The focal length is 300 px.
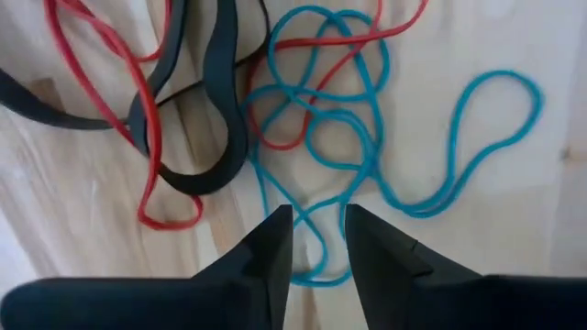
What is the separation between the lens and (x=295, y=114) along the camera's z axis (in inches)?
5.06

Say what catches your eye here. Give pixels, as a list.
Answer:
- teal band [367,137]

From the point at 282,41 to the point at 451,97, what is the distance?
79 mm

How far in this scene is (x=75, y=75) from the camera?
0.352 feet

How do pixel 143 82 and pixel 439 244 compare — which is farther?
pixel 439 244

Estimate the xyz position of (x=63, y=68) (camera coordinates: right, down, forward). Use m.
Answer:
(-0.090, -0.039, 0.114)

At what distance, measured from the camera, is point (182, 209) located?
0.453 ft

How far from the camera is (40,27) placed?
0.357 feet

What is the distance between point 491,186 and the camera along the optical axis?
150 millimetres

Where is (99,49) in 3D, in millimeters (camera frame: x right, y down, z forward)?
(-74, -45, 112)

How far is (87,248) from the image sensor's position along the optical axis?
0.14m

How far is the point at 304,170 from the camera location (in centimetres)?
13.8

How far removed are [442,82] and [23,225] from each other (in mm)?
200

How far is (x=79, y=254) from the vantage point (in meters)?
0.14

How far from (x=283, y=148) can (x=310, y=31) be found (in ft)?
0.16

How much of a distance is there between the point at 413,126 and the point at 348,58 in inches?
1.71

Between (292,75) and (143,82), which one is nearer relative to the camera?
(143,82)

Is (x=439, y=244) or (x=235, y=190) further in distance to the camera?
(x=439, y=244)
